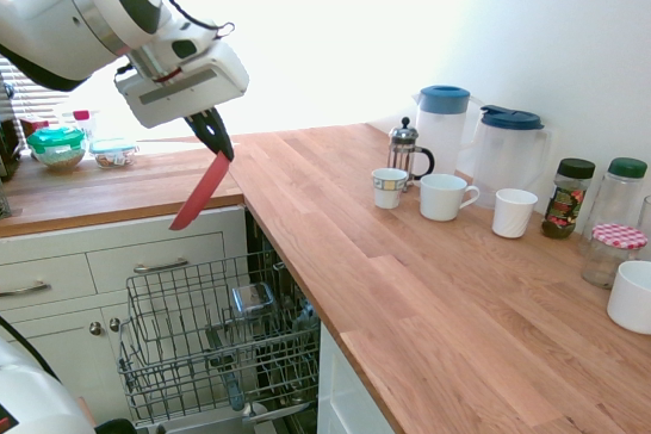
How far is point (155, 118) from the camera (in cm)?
73.1
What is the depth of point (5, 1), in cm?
47.9
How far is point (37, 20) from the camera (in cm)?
51.0
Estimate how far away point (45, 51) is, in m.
0.519
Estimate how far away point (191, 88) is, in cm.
67.4
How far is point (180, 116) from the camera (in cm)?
71.7
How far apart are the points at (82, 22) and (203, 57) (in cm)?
16.0
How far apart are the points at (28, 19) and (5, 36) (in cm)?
5.0
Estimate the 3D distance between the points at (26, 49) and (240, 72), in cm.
26.5
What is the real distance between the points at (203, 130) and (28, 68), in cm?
26.2
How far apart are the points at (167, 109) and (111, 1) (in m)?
0.217
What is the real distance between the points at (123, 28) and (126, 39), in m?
0.015
